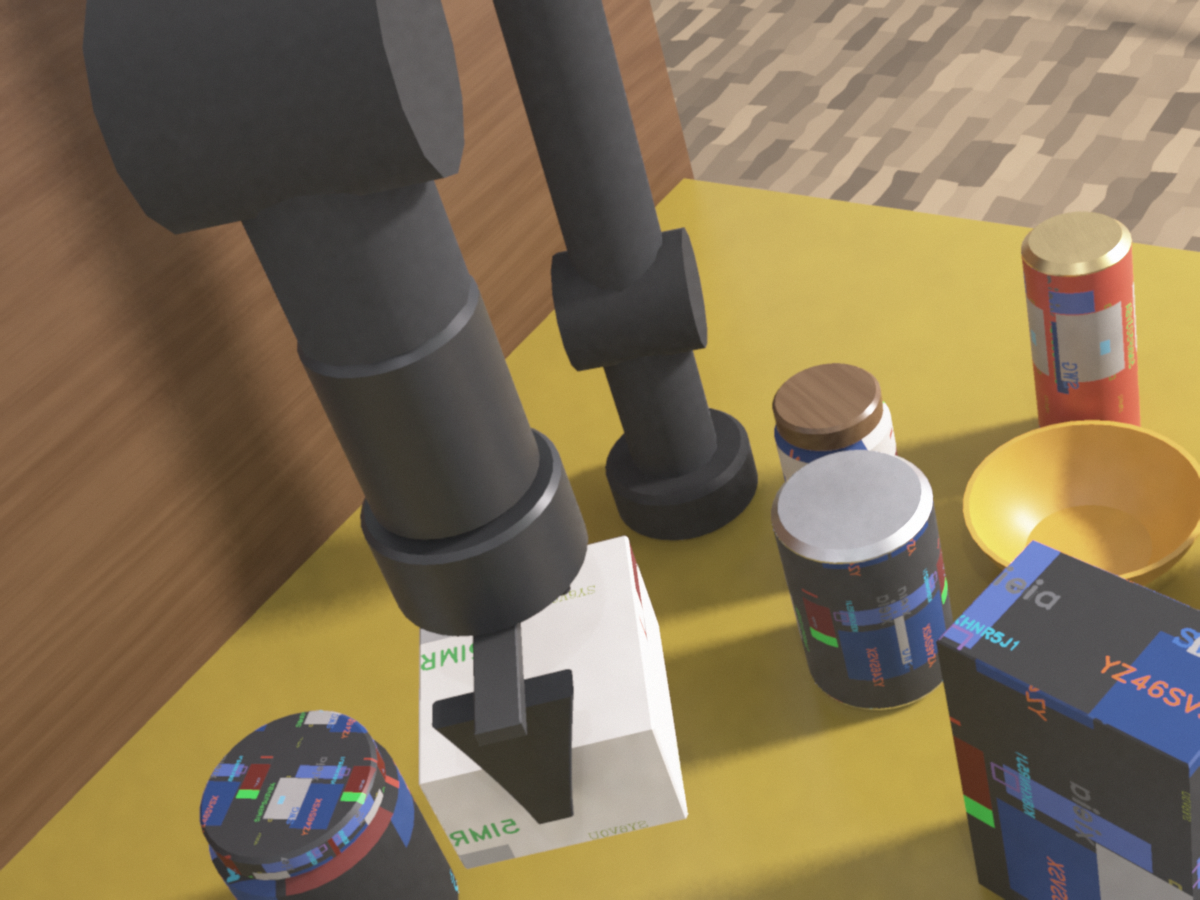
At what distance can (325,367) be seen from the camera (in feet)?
1.34

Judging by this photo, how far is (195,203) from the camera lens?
14.53 inches

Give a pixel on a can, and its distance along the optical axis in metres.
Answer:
(1082, 319), 0.786 metres

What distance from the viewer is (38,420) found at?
0.79 metres

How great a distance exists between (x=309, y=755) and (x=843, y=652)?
24.9 cm

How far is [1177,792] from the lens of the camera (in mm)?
528

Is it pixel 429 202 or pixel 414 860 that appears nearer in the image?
pixel 429 202

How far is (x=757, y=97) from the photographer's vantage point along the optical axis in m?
2.78

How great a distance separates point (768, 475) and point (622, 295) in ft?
0.56

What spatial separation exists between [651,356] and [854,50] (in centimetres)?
214.5

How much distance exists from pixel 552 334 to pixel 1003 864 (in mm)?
534

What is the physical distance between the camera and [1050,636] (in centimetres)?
56.9

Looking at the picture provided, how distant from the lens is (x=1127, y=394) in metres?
0.82

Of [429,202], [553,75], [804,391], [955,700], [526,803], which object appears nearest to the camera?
[429,202]

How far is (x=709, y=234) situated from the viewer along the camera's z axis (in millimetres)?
1122

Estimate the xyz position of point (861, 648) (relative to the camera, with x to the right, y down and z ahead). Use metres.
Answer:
(0.122, 0.092, 0.732)

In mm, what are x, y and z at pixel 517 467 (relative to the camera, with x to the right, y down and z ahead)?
(-23, 5, 440)

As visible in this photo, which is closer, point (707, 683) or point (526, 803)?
point (526, 803)
